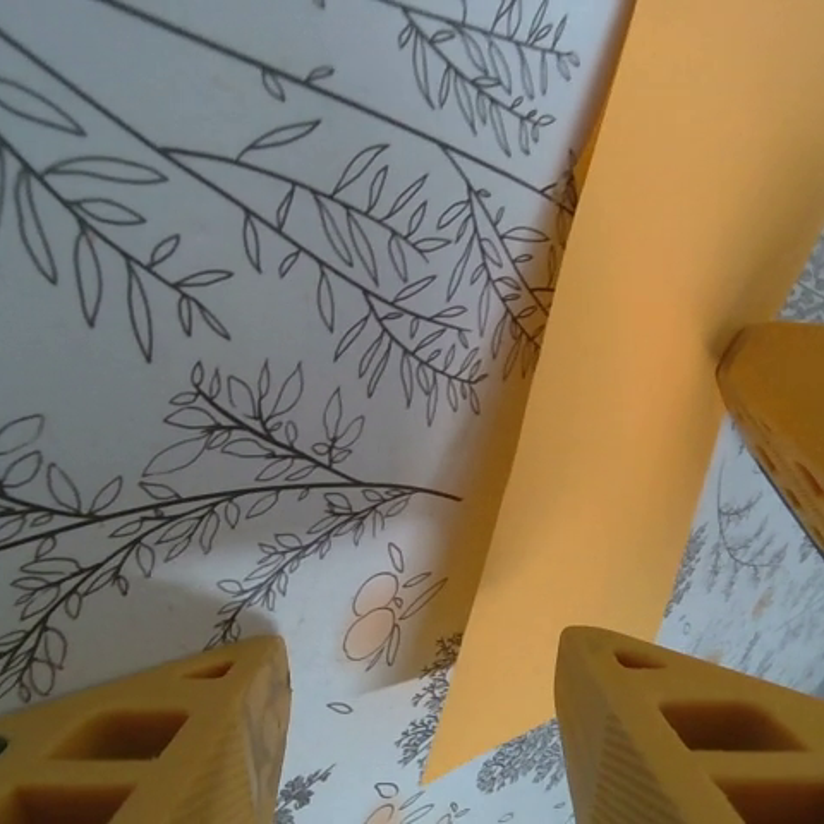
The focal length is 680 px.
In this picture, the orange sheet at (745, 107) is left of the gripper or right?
right
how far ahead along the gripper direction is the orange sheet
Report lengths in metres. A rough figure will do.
0.06
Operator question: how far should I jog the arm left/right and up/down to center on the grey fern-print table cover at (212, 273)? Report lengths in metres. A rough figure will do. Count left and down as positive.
[0.02, -0.06]
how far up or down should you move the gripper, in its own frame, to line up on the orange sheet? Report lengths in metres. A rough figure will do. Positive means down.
-0.07
